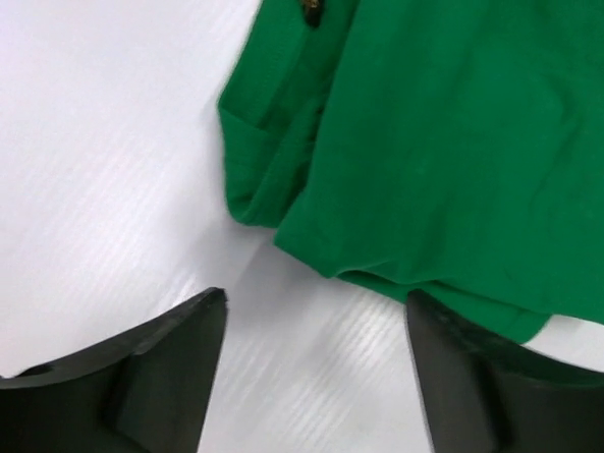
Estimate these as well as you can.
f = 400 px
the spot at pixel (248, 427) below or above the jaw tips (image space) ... below
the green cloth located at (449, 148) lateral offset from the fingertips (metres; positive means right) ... 0.060
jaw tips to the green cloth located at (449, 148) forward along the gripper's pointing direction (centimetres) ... 6.5
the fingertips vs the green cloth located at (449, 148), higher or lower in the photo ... lower
